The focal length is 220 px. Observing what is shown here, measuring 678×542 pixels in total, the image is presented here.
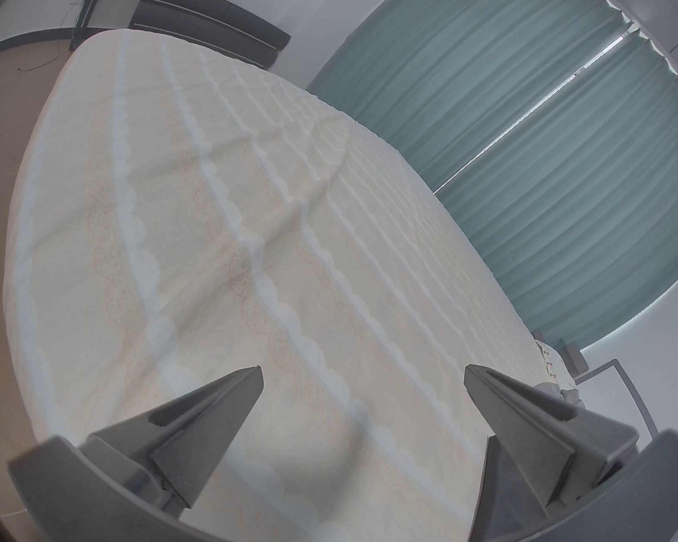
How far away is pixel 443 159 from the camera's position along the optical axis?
4.426ft

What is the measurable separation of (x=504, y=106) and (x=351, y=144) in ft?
4.578

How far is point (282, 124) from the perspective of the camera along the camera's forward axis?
0.316 metres

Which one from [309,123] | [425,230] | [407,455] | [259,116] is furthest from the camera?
[425,230]

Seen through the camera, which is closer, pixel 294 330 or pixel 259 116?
pixel 294 330

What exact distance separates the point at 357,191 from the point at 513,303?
1.626 m

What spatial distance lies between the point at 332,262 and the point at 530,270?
1666 mm

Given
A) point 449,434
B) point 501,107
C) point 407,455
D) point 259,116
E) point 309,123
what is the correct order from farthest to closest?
point 501,107, point 309,123, point 259,116, point 449,434, point 407,455

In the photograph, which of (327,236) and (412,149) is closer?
(327,236)

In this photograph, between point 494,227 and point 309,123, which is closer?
point 309,123

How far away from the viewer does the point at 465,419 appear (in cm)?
20.9

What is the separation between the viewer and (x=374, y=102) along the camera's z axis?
4.908 ft

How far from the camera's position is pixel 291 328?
14.9 cm

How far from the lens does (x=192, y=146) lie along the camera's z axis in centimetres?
16.8

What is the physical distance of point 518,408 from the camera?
4.9 centimetres

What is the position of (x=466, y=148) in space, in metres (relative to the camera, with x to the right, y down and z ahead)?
(0.868, -0.850, 1.237)

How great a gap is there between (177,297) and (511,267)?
175.0 cm

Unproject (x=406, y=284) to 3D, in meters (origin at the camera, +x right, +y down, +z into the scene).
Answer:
(0.093, 0.018, 0.294)

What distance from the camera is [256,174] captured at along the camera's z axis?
211 millimetres

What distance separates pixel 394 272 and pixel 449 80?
1.763 metres

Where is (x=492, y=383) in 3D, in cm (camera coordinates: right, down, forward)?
(5.7, 4.3, 6.6)

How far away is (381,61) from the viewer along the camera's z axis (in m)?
1.338

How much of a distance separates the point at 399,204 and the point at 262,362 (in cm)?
45.6
